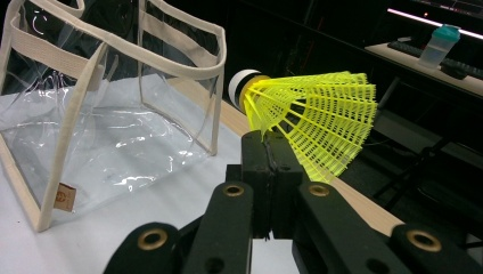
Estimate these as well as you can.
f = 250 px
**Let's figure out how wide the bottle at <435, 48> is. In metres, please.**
Somewhere near 0.080m.

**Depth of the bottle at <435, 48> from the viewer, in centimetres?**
91.8cm, roughly.

